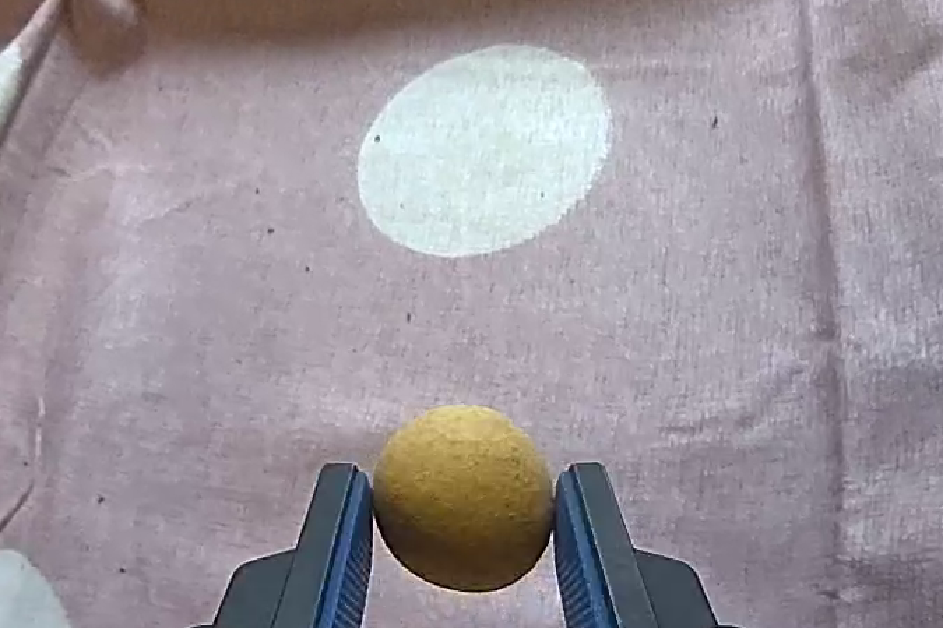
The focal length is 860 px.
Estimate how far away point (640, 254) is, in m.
0.195
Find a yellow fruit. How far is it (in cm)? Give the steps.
Location: (465, 491)
Edges: (462, 405), (462, 589)
Size in pixels = 589 - 405 = 184 px
Actual size ≈ 2.6 cm
Depth = focal length * actual size / size in pixels = 860 * 2.6 / 184 = 12.2 cm
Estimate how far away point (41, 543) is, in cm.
19.3
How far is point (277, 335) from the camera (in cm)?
21.1
